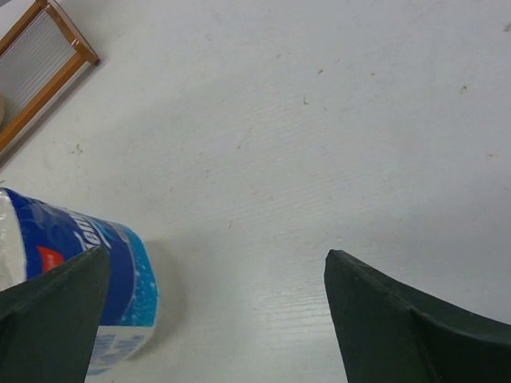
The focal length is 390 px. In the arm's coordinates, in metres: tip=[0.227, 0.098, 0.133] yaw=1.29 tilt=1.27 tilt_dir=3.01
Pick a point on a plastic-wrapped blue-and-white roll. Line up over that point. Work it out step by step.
Plastic-wrapped blue-and-white roll: at (24, 234)
Where the gripper would land: (311, 299)
Offset right in the picture ~ -0.110 m
Offset up in the picture ~ 0.023 m
Picture right, in the arm's axes = (cos(yaw), sin(yaw)) = (cos(1.29), sin(1.29)) = (0.277, 0.961)
Picture up, in the arm's axes = (-sin(yaw), cos(yaw)) = (-0.961, 0.277)
Move = offset right * picture right + offset up * picture up = -0.110 * (0.277, 0.961) + 0.023 * (-0.961, 0.277) = (-0.053, -0.099) m
Goal = tip + move = (0.227, 0.098) + (-0.053, -0.099) = (0.174, -0.001) m
Length of the move = sqrt((-0.053)**2 + (-0.099)**2) = 0.112 m
Lined up already (within 0.02 m)? 0.112 >= 0.02, so no
